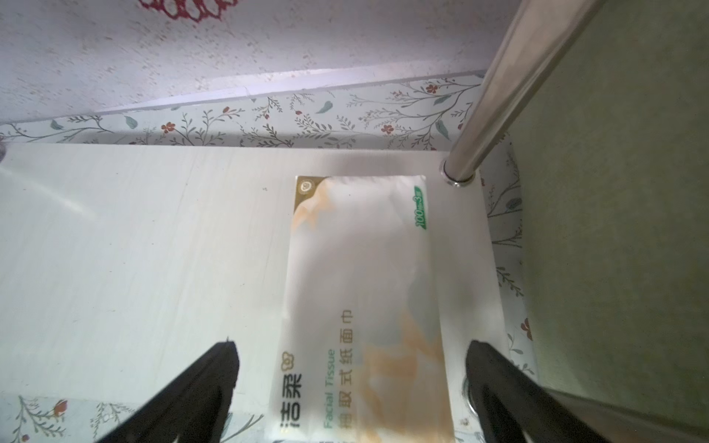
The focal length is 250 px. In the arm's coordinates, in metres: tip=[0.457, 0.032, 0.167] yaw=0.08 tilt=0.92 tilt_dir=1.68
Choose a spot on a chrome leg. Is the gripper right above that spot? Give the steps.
Chrome leg: at (495, 88)
Where the gripper would land: (355, 355)
Offset right in the image ~ 0.086 m
Offset up in the image ~ 0.135 m
Image right, in the arm's axes = (cos(yaw), sin(yaw)) = (cos(0.08), sin(0.08)) = (0.997, 0.080)
Image up, in the arm's axes = (-sin(yaw), cos(yaw)) = (-0.080, 0.997)
Move = offset right * image right + offset up * image up = 0.086 * (0.997, 0.080) + 0.135 * (-0.080, 0.997) = (0.075, 0.141) m
Goal = tip + move = (0.457, 0.032) + (0.075, 0.141) = (0.532, 0.173) m
Distance to move = sqrt(0.075**2 + 0.141**2) = 0.160 m
Lined up (within 0.02 m)? 0.160 >= 0.02, so no
